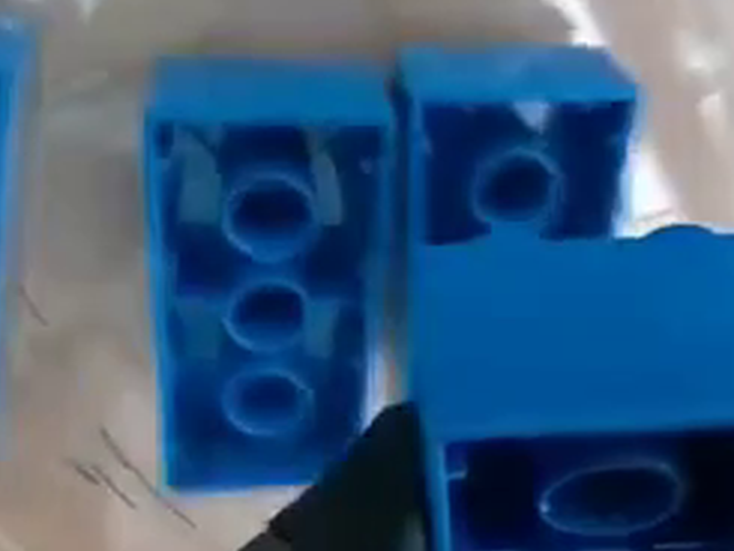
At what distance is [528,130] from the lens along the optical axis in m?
0.14

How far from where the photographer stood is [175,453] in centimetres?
16.5

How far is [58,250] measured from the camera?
170mm

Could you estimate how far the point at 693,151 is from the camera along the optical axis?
178mm

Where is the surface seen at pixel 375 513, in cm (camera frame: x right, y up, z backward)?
(0.1, -2.0, -8.0)

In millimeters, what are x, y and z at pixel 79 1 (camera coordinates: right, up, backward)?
(-43, 41, -150)

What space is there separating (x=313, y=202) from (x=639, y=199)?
0.07 meters

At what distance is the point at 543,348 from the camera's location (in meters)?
0.07

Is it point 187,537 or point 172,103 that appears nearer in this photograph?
point 172,103

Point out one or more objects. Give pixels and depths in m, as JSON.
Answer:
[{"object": "blue block", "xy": [609, 462], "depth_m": 0.074}]

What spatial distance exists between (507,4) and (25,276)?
9.4 cm

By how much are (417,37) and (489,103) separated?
0.105 ft

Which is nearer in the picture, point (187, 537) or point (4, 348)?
point (4, 348)

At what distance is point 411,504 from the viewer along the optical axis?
0.285ft

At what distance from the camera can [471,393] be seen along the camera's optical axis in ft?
0.23

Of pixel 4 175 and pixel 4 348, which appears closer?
pixel 4 175

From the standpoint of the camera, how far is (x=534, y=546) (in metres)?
0.09

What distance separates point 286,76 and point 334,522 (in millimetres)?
88
